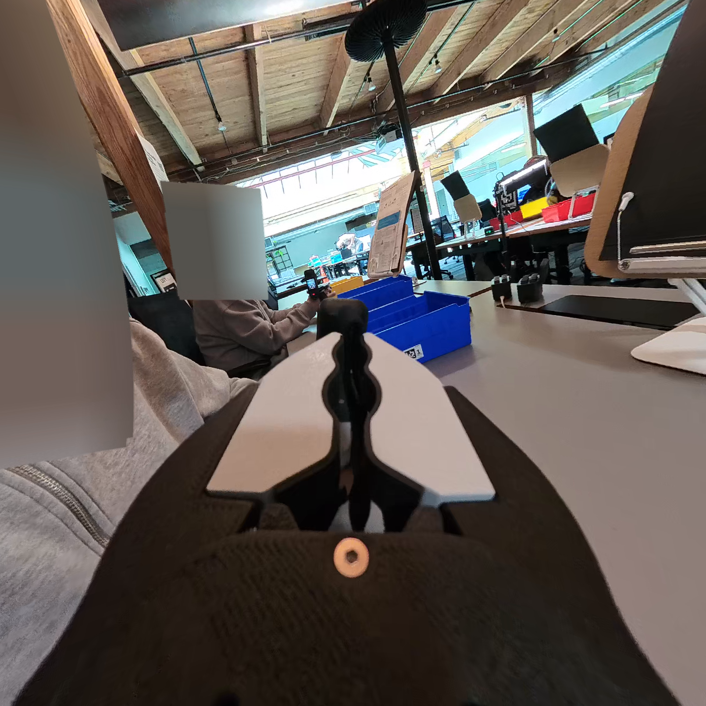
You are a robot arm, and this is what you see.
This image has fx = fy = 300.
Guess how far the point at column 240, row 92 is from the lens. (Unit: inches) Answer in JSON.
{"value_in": 163.2}
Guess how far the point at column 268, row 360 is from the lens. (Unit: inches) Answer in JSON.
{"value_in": 47.8}
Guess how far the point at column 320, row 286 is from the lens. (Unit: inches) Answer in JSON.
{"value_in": 53.0}
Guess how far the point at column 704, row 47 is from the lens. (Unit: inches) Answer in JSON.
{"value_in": 12.9}
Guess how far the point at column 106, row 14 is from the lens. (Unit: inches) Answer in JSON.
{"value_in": 63.2}
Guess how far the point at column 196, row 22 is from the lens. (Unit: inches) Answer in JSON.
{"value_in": 67.5}
